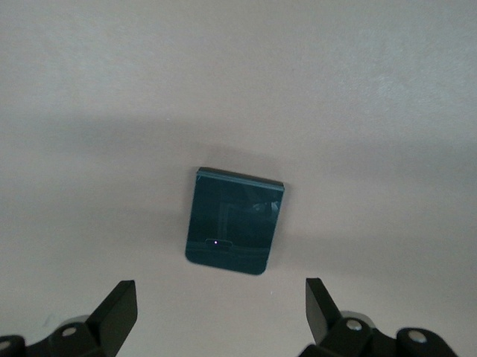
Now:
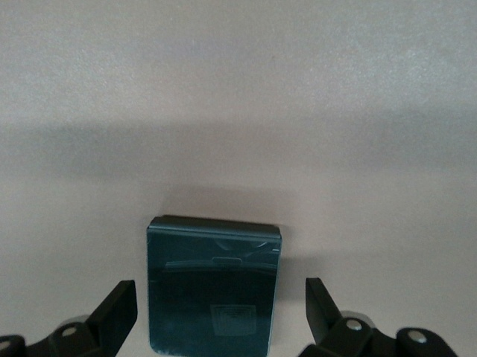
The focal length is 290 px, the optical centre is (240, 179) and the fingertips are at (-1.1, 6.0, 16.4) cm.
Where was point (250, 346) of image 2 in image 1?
[253, 265]
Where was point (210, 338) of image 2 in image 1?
[227, 257]
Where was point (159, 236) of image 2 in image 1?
[204, 178]
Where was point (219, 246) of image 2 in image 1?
[243, 191]
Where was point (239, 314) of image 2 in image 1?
[249, 242]
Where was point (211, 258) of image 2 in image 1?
[236, 198]
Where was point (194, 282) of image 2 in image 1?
[223, 213]
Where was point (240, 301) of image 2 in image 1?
[251, 232]
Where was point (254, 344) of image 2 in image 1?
[256, 264]
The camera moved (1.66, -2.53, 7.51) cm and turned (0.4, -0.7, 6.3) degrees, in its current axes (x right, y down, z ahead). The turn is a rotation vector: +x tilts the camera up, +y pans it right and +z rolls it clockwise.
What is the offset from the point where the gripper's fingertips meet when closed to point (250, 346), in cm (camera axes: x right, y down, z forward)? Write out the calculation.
Match in image 1: (253, 265)
Lens distortion: small
Without the rotation = (253, 265) rotated by (-0.4, 0.7, -6.3) degrees = (266, 265)
Parallax in y = 265 − 346 = -81 px
Pixels from centre = 265 − 179 = 86 px
Depth = (focal length × move down − pixels from centre × move ahead) ÷ parallax = (290 × (-2.53) − 86 × 7.51) ÷ (-81) = (-733.7 − 645.86) ÷ (-81) = -1379.56 ÷ (-81) = 17.0 cm
Right of the camera = (x − centre x) × depth ÷ focal length = (250 − 240) × 17.0 ÷ 290 = 0.6 cm
Down from the camera = (y − centre y) × depth ÷ focal length = (346 − 179) × 17.0 ÷ 290 = 9.8 cm
From the fingertips = (right, down, depth) − fingertips = (0.6, 9.8, 17.0) − (-1.1, 6.0, 16.4) = (1.7, 3.8, 0.6) cm
If I closed now, would that point be between the fingertips? no
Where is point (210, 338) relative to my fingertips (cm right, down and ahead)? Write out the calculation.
Match in image 1: (227, 257)
Lens distortion: small
Without the rotation = (227, 257) rotated by (-0.4, 0.7, -6.3) degrees = (239, 260)
Parallax in y = 260 − 338 = -78 px
Pixels from centre = 260 − 179 = 81 px
Depth = (focal length × move down − pixels from centre × move ahead) ÷ parallax = (290 × (-2.53) − 81 × 7.51) ÷ (-78) = (-733.7 − 608.31) ÷ (-78) = -1342.01 ÷ (-78) = 17.2 cm
Right of the camera = (x − centre x) × depth ÷ focal length = (210 − 240) × 17.2 ÷ 290 = -1.8 cm
Down from the camera = (y − centre y) × depth ÷ focal length = (338 − 179) × 17.2 ÷ 290 = 9.4 cm
From the fingertips = (right, down, depth) − fingertips = (-1.8, 9.4, 17.2) − (-1.1, 6.0, 16.4) = (-0.7, 3.4, 0.8) cm
If I closed now, would that point be between the fingertips? no
